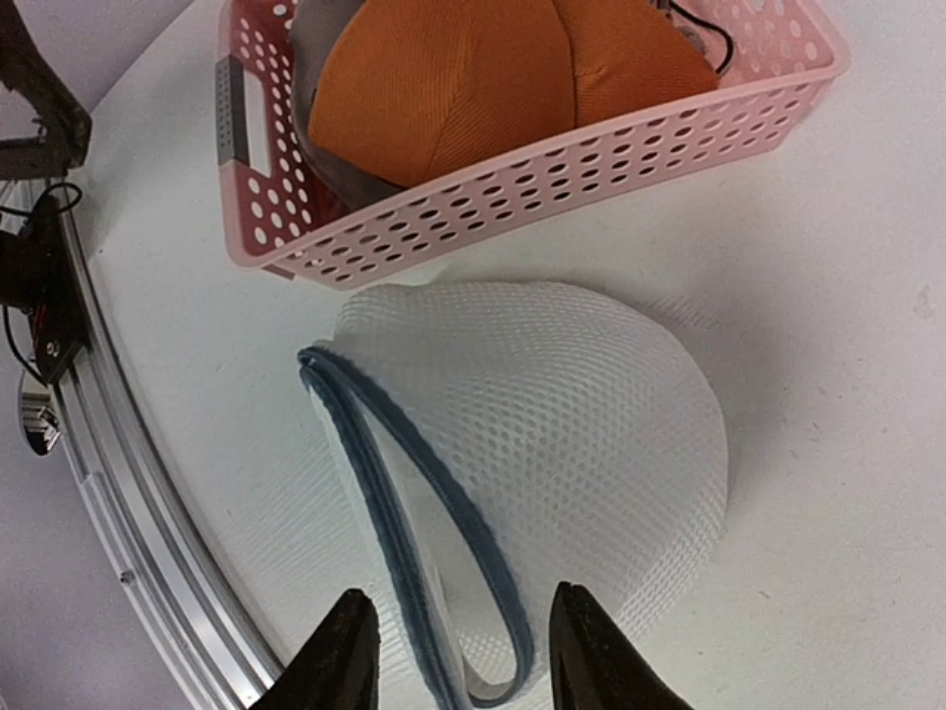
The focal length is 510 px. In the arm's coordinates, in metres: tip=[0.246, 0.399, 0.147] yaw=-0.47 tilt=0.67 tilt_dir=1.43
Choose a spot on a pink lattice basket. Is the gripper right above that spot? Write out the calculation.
Pink lattice basket: at (429, 215)
Spot straight below the gripper: (496, 572)
Error right in the picture ≈ -0.039 m
Error up in the picture ≈ 0.132 m
Picture right, in the arm's axes = (cos(yaw), sin(yaw)) = (cos(-0.47), sin(-0.47)) = (0.892, -0.453)
Picture up, in the arm's axes = (-sin(yaw), cos(yaw)) = (0.453, 0.892)
Move = error right · picture right + error up · picture up = -0.039 · (0.892, -0.453) + 0.132 · (0.453, 0.892) = (0.025, 0.135) m
Target = tip + move = (0.246, 0.399) + (0.025, 0.135) = (0.271, 0.534) m
Distance to move = √(0.025² + 0.135²) = 0.137 m
Lined up (within 0.02 m)? 0.137 ≥ 0.02, so no
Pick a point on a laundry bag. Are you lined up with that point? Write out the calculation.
Laundry bag: at (523, 437)
Spot straight below the gripper: (496, 572)
Error right in the picture ≈ 0.006 m
Error up in the picture ≈ 0.035 m
Picture right, in the arm's axes = (cos(yaw), sin(yaw)) = (cos(-0.47), sin(-0.47)) = (0.892, -0.453)
Picture up, in the arm's axes = (-sin(yaw), cos(yaw)) = (0.453, 0.892)
Move = error right · picture right + error up · picture up = 0.006 · (0.892, -0.453) + 0.035 · (0.453, 0.892) = (0.021, 0.029) m
Target = tip + move = (0.246, 0.399) + (0.021, 0.029) = (0.267, 0.428) m
Distance to move = √(0.021² + 0.029²) = 0.036 m
Lined up (within 0.02 m)? 0.036 ≥ 0.02, so no
